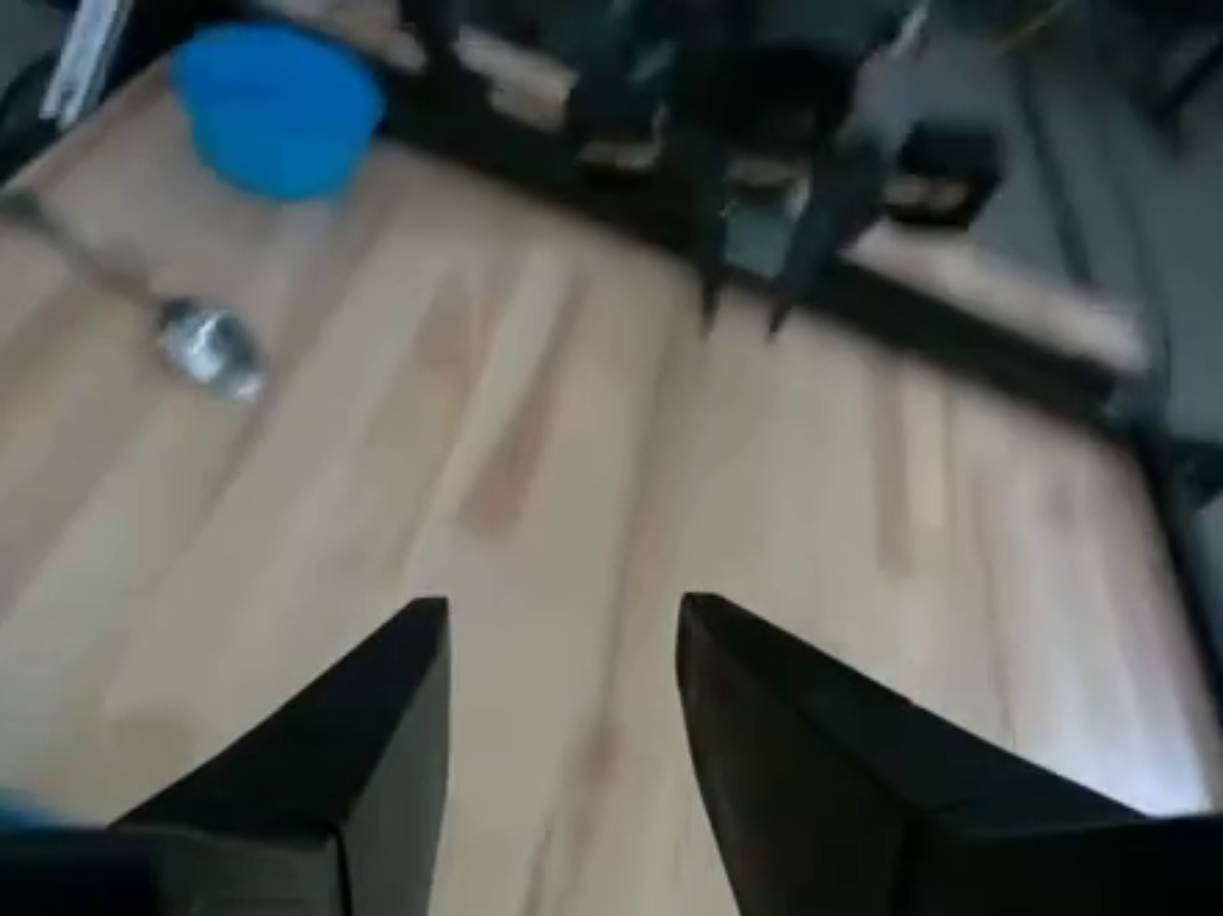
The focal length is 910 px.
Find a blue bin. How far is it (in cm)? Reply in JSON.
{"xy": [278, 95], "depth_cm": 55.8}
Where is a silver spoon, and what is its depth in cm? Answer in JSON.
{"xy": [211, 350], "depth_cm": 44.2}
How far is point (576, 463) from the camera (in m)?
0.47
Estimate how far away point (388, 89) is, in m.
0.61
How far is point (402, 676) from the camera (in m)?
0.08
